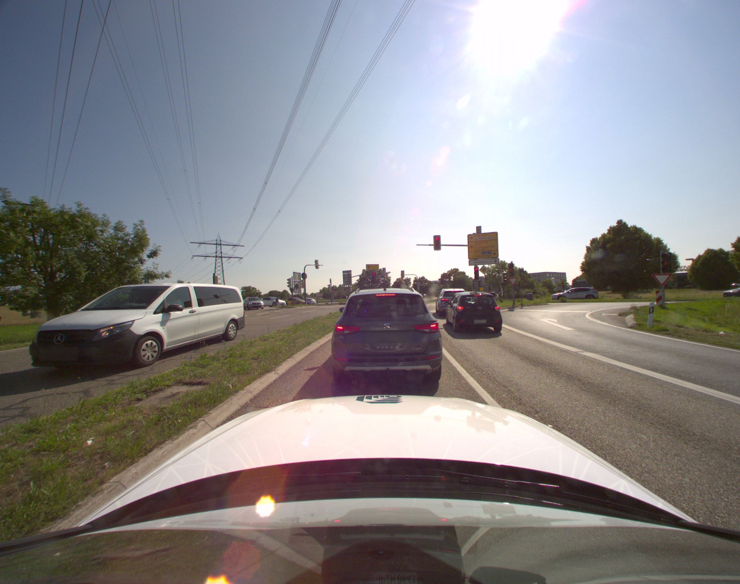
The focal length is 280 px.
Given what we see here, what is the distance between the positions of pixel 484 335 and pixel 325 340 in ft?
17.1

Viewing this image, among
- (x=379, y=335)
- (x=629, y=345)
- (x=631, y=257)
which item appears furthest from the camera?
(x=631, y=257)

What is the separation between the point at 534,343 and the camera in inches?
305

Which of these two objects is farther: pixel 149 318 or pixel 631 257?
pixel 631 257

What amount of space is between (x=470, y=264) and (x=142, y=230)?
74.8ft

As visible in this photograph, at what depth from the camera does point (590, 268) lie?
39.5 meters

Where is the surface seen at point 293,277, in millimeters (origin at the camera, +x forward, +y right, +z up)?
(34301, -10158, 1623)

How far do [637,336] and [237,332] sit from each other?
1304 centimetres

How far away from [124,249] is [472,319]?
657 inches

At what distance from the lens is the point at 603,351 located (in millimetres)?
6724

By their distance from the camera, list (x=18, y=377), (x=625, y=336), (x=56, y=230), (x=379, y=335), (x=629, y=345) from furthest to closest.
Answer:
(x=56, y=230) → (x=625, y=336) → (x=629, y=345) → (x=18, y=377) → (x=379, y=335)

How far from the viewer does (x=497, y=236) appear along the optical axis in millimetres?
23738

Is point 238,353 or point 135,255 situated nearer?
point 238,353

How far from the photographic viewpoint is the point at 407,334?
4089mm

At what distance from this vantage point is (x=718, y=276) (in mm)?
67280

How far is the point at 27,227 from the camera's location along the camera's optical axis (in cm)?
1024

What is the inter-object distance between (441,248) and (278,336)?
62.5ft

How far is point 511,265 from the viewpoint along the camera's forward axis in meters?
62.7

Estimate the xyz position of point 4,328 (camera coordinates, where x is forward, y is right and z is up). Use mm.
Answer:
(28065, -37566, -3792)

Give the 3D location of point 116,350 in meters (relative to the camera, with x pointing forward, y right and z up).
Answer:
(5.67, -5.30, -1.21)

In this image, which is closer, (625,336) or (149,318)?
(149,318)

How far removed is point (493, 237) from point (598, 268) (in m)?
24.5

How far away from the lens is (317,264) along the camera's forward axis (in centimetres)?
4084
